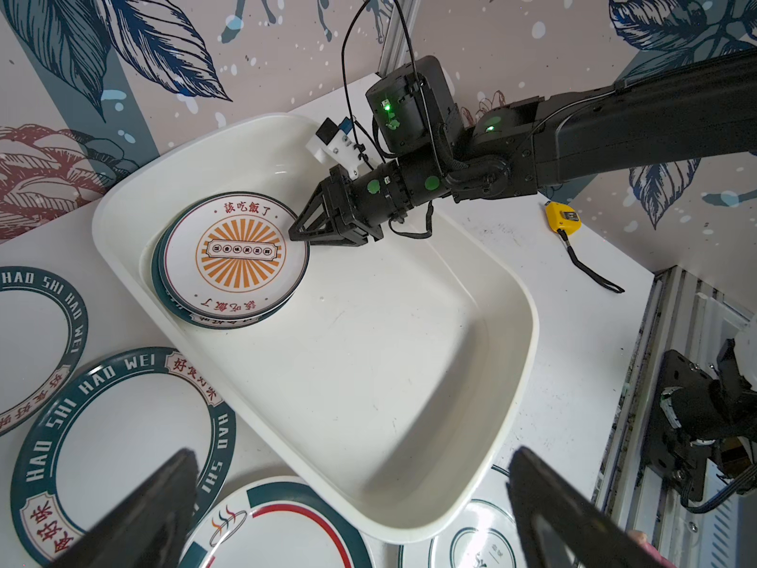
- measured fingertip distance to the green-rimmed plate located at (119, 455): 32.3 centimetres
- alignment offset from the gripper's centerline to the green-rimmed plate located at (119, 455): left by 22.2 centimetres, down by 19.0 centimetres
